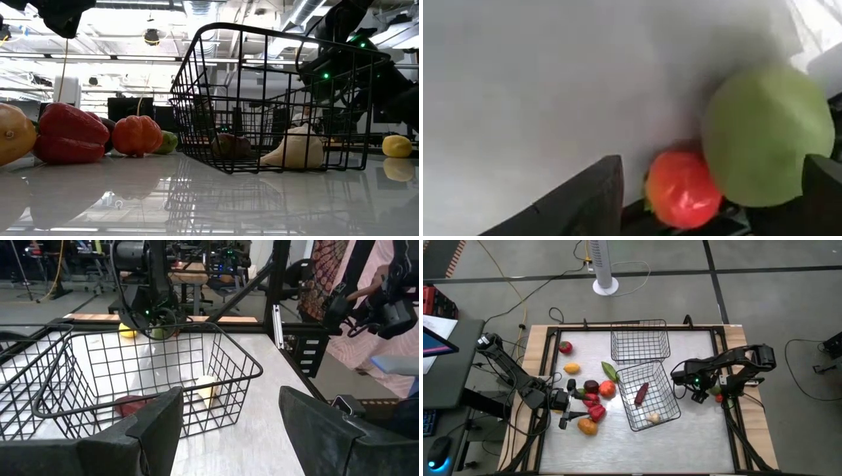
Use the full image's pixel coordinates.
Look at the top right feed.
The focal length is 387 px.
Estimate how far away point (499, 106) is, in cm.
12.6
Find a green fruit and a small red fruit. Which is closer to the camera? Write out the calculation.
Green fruit: pixel (768, 134), depth ≈ 10.9 cm
Small red fruit: pixel (681, 187), depth ≈ 14.8 cm
Depths: 10.9 < 14.8
Answer: green fruit
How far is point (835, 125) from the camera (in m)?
0.16
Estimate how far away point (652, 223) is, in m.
0.19
